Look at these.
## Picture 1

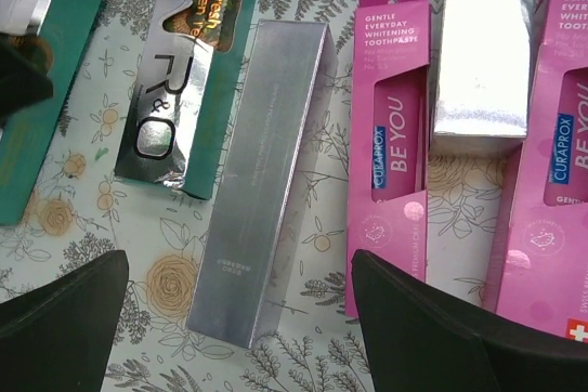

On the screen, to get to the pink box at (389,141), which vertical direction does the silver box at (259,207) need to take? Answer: Up.
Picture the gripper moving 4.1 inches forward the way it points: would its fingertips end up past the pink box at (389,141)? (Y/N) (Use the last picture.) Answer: Y.
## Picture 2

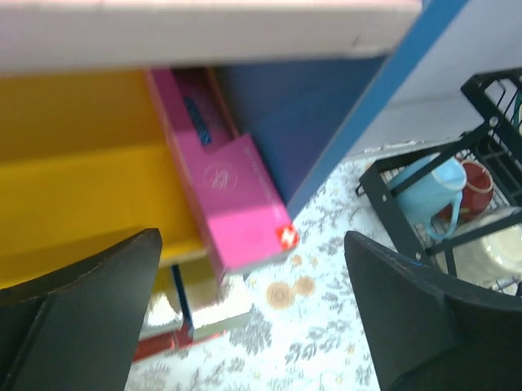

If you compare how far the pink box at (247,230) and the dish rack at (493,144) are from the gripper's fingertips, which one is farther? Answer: The dish rack.
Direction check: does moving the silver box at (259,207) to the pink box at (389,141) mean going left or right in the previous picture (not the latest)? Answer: Right.
